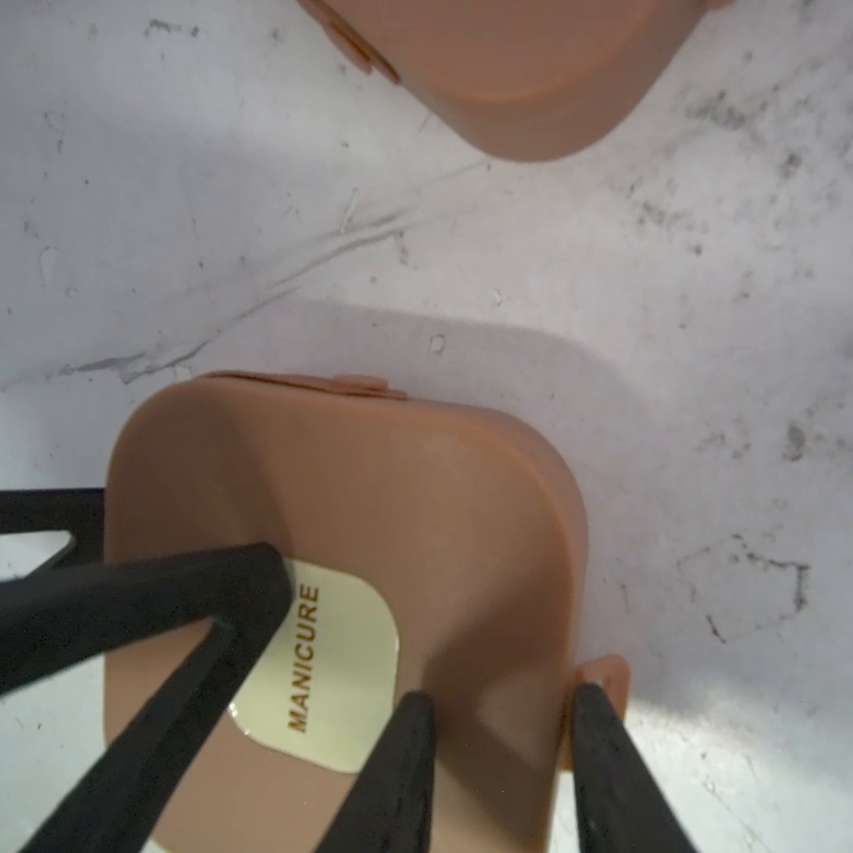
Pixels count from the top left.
**Need the left-right offset of the brown case near <533, 69> wrt the fingertips. [inches]**
From here, 0.2 in to the right.

**How much up or down, in end-effector terms, separates the jaws' aim from the brown case near <533, 69>, in inches?**
4.0 in up in the wrist view.

**How far must I push the gripper forward so the fingertips line up with the brown case near <533, 69>, in inches?**
The brown case near <533, 69>: 1.4 in.

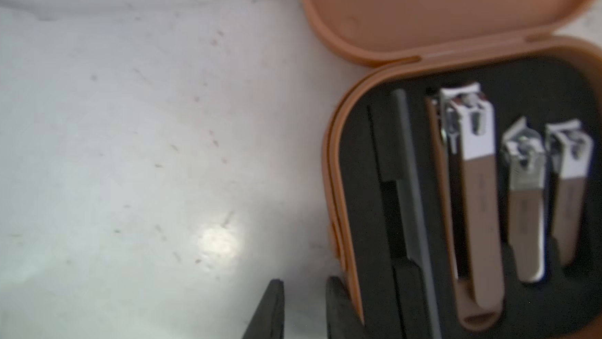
**Need the left-right offset of the brown case near <414, 18> wrt the fingertips. [inches]**
From here, 1.6 in to the right.

**How much up or down, in end-effector terms, separates the jaws' aim from the small clipper near <569, 143>, in inches?**
2.2 in up in the wrist view.

**How far must I push the gripper forward so the fingertips line up with the brown case near <414, 18>, in inches?**
The brown case near <414, 18>: 1.6 in.

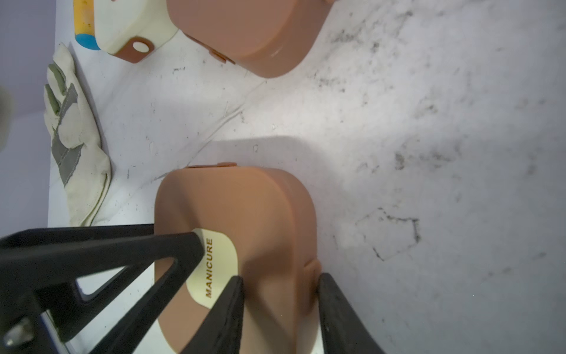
**Need the left-right offset of the brown case near <248, 203> wrt the fingertips. [inches]**
From here, 0.6 in to the left.

**How much up or down, in end-effector terms, separates the jaws' aim from the brown case near <248, 203>, in inches?**
1.3 in up in the wrist view.

**How far must I push the gripper forward so the fingertips line up with the brown case near <248, 203>, in inches?**
The brown case near <248, 203>: 0.6 in.

